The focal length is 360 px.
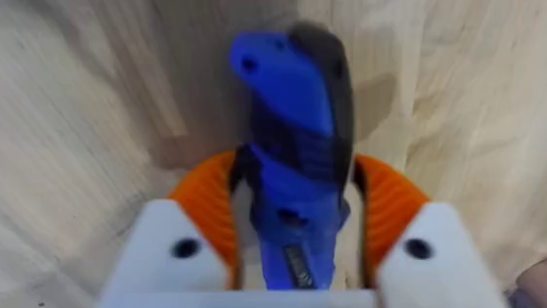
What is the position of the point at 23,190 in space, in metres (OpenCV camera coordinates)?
(-0.123, 0.018, 0.183)

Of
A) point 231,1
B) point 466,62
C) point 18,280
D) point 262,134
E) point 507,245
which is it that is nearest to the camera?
point 231,1

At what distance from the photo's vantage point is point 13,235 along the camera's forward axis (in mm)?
200

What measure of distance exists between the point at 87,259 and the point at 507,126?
0.285 m

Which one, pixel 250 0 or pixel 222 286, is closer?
pixel 222 286

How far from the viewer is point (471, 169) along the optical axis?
258mm

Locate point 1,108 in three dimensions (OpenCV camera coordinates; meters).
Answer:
(-0.113, -0.019, 0.155)

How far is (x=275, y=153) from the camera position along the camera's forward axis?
0.563ft

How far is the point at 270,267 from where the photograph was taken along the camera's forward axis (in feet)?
0.651

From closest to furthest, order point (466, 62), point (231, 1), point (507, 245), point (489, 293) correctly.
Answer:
point (489, 293), point (231, 1), point (466, 62), point (507, 245)

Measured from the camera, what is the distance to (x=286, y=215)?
183 mm

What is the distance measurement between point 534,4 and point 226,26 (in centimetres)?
15.9

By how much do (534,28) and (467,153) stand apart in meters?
0.088

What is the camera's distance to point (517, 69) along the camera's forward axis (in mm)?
204

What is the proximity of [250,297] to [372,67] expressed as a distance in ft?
0.423

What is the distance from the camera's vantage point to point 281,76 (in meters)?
0.154

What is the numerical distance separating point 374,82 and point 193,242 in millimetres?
122

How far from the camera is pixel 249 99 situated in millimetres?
178

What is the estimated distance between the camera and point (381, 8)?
16.2cm

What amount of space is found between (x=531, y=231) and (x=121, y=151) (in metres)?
0.388

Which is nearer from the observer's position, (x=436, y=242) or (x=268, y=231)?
(x=436, y=242)

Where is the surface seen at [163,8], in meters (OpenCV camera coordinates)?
(-0.043, -0.057, 0.143)

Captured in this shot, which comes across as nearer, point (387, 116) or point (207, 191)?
point (207, 191)
